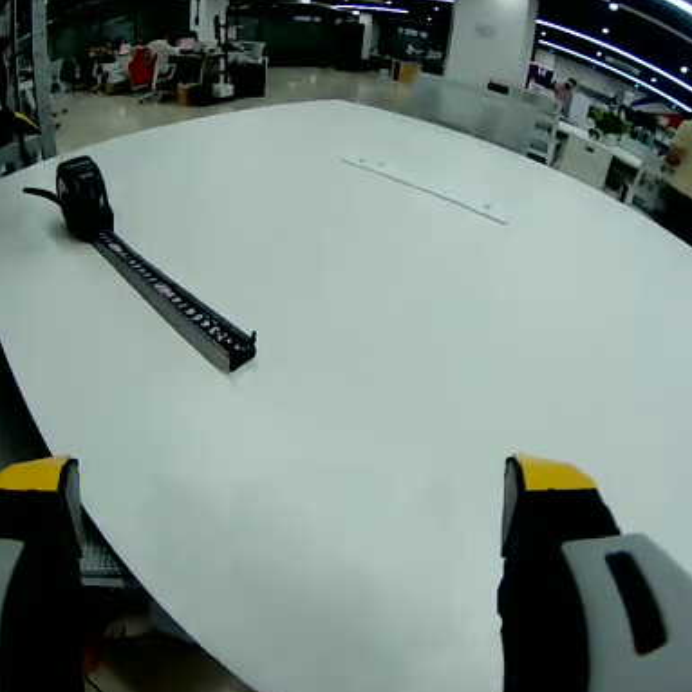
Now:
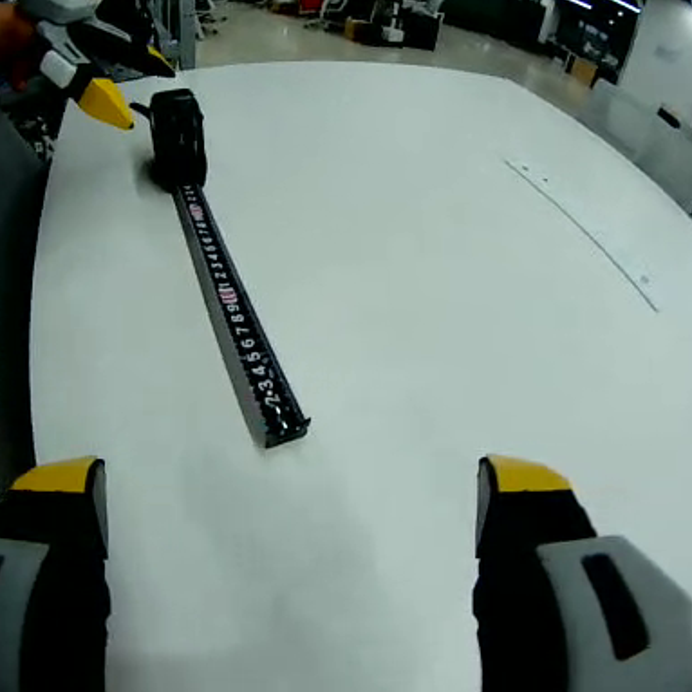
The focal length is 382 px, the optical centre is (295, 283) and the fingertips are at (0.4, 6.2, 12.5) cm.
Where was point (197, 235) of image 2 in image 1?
[123, 261]
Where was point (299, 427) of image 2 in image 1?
[249, 346]
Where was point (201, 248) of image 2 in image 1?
[130, 268]
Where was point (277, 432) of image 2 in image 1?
[236, 357]
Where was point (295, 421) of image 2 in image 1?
[245, 341]
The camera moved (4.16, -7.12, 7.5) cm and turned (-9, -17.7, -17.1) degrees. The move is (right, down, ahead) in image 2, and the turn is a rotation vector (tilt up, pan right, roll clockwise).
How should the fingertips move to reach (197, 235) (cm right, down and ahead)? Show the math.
In image 1: (123, 261)
Lens distortion: too large to triangulate
Estimated depth ≈ 28.8 cm
Right of the camera = (x − centre x) × depth / focal length = (197 − 295) × 28.8 / 382 = -7.4 cm
Down from the camera = (y − centre y) × depth / focal length = (235 − 283) × 28.8 / 382 = -3.6 cm
From the fingertips = (right, down, depth) − fingertips = (-7.4, -3.6, 28.8) − (0.4, 6.2, 12.5) = (-7.8, -9.8, 16.3) cm
If I closed now, would that point be between the fingertips? no
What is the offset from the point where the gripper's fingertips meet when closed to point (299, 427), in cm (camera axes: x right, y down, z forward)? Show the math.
In image 1: (249, 346)
Lens distortion: small
Without the rotation = (249, 346) rotated by (9, 17.7, 17.1) degrees = (359, 287)
Parallax in y = 287 − 427 = -140 px
Pixels from centre = 287 − 283 = 4 px
Depth = (focal length × move down − pixels from centre × move ahead) / parallax = (382 × (-7.12) − 4 × 7.5) / (-140) = (-2719.84 − 30) / (-140) = -2749.84 / (-140) = 19.6 cm
Right of the camera ≈ 0.2 cm
Down from the camera ≈ 7.7 cm
From the fingertips = (right, down, depth) − fingertips = (0.2, 7.7, 19.6) − (0.4, 6.2, 12.5) = (-0.2, 1.5, 7.1) cm
If I closed now, would that point be between the fingertips? no
